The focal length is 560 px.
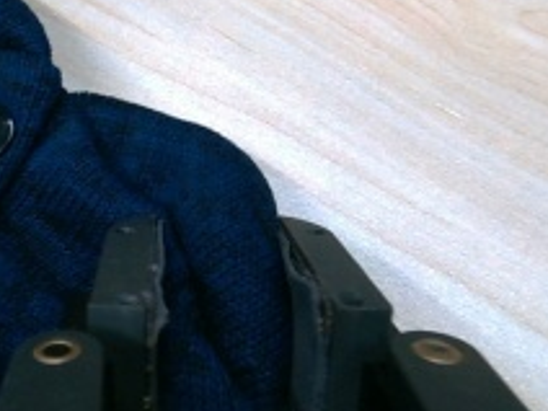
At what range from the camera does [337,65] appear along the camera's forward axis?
0.137 m

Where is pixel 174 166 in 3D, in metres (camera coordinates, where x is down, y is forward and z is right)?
(-0.007, 0.095, -0.017)

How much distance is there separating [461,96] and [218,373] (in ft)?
0.283

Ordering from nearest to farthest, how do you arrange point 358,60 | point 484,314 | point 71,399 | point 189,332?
point 71,399 < point 189,332 < point 484,314 < point 358,60

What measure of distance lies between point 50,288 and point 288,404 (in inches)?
1.65

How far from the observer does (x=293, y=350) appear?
0.284 ft

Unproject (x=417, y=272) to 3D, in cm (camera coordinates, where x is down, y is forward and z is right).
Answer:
(1.4, 11.9, 2.8)

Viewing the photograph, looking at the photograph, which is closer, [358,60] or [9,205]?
[9,205]

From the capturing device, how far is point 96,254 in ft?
0.292

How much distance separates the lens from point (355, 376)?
0.076 meters

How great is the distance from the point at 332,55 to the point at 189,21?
0.117 ft

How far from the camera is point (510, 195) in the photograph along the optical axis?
0.126m

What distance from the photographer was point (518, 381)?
0.113 meters

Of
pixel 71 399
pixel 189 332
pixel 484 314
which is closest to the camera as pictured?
pixel 71 399

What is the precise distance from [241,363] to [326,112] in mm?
67

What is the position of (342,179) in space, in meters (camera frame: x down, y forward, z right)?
(-0.005, 0.126, 0.014)

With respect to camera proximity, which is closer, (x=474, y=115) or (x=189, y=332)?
(x=189, y=332)

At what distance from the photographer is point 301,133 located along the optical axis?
0.130 meters

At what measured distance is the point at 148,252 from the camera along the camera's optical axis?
80 millimetres

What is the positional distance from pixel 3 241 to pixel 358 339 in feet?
0.187

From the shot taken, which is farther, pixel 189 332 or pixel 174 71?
pixel 174 71

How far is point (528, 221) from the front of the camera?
124 mm

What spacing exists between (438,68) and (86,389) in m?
0.109
